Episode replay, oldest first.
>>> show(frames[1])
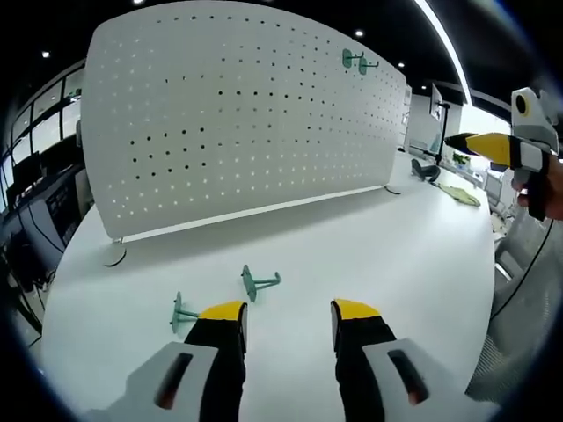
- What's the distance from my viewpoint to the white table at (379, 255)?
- 252mm
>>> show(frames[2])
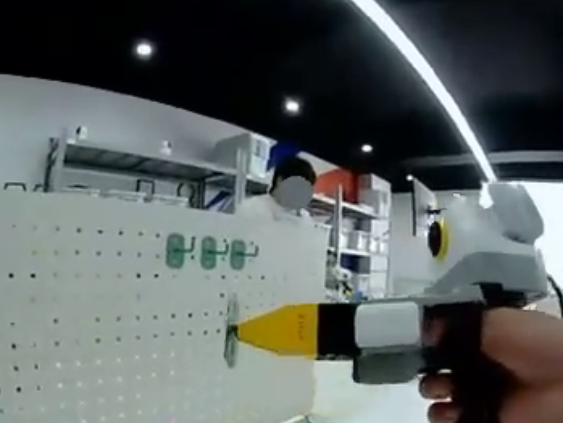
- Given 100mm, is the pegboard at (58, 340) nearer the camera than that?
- no
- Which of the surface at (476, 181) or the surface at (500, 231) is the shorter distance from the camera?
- the surface at (500, 231)
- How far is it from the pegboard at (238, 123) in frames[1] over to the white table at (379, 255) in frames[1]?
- 285mm
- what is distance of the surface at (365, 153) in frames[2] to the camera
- 5407mm
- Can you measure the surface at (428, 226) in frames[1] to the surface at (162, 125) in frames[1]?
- 533mm
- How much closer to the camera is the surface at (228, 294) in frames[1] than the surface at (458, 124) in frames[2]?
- 3102mm
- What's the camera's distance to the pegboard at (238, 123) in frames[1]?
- 240mm
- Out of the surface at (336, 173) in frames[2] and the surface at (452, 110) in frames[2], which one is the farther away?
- the surface at (336, 173) in frames[2]
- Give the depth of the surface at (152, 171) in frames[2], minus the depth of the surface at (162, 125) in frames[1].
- 2610mm
